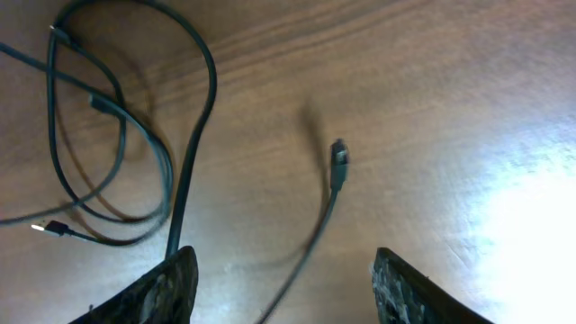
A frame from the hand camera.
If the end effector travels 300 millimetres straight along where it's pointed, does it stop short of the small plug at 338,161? No
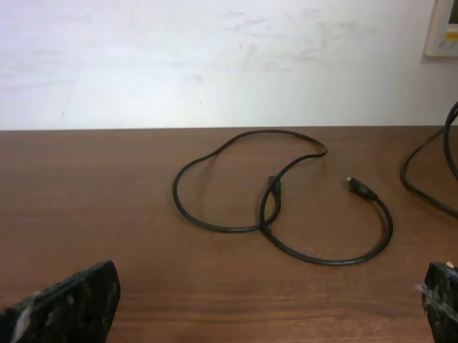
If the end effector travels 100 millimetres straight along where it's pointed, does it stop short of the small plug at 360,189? Yes
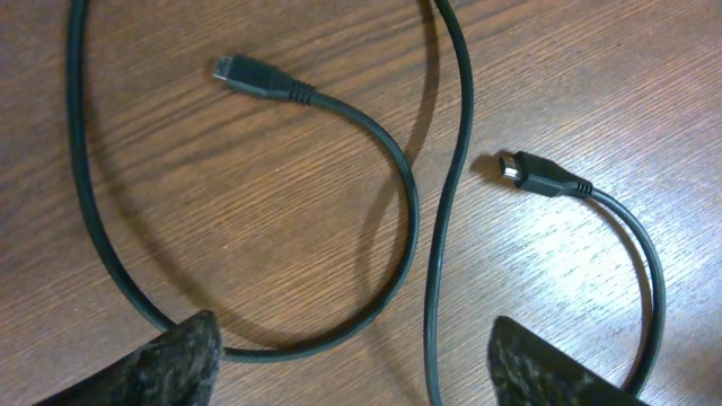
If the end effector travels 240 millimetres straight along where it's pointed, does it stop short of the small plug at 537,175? No
